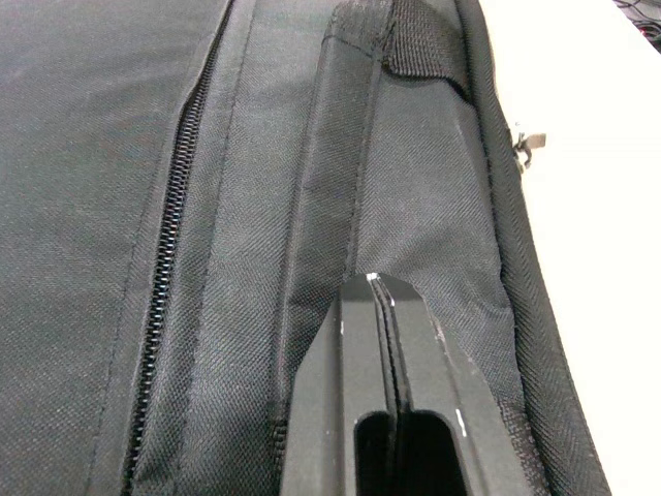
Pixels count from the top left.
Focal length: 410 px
**Question:** By how much does the camera's distance to the handle strap @ column 341, row 155 exceed its distance to the spot at column 21, row 474? I need it in centimeters.
**Answer:** 4cm

**Question:** Is the spot at column 229, row 206 farther from the camera than the spot at column 63, row 33, or is it the other way around?
**Answer:** The spot at column 63, row 33

**Question:** distance from the handle strap @ column 341, row 155 to the spot at column 200, row 332? I need it in centimeters.
**Answer:** 6cm

**Question:** Would you say the spot at column 466, row 301 is behind the spot at column 134, row 412, depth-wise, from the camera's view?
**Answer:** Yes

**Question:** Find the depth of the spot at column 200, row 332. I need it in centimeters.
**Answer:** 9cm

**Question:** Estimate the distance between the camera and the spot at column 24, row 115. I need it in centimeters.
**Answer:** 14cm

